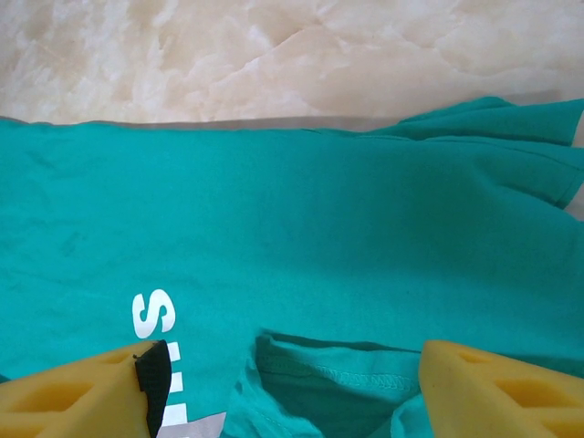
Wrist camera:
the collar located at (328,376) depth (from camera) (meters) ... 0.168
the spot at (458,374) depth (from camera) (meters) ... 0.073
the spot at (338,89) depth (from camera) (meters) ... 0.199
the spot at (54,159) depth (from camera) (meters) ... 0.281
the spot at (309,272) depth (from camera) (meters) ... 0.183
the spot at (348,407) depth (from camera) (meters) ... 0.162
